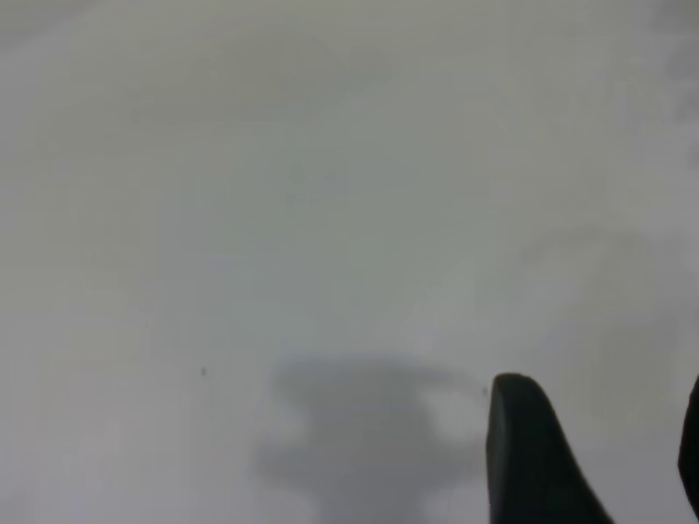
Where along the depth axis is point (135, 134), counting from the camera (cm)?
54.1
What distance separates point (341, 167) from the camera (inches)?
20.9
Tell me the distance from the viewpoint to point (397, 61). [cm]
54.1
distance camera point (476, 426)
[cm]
50.0
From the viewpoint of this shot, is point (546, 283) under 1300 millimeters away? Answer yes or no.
yes
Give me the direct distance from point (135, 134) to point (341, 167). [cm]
16.7
